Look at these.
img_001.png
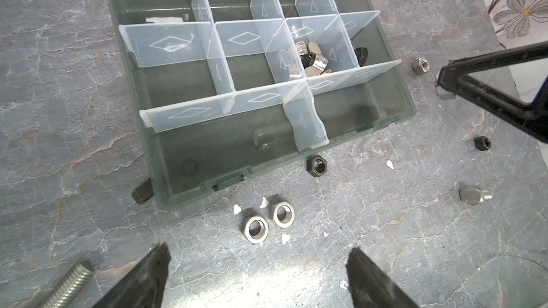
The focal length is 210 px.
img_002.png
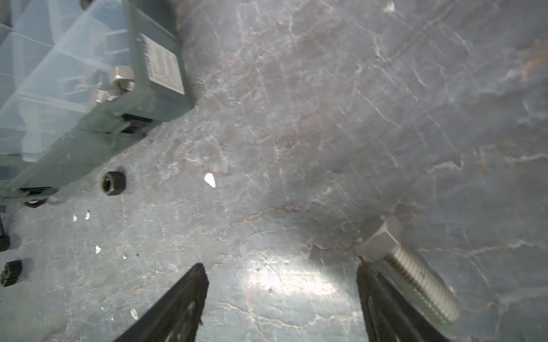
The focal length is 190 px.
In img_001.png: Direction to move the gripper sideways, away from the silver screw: right.
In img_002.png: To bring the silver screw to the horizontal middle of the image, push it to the left.
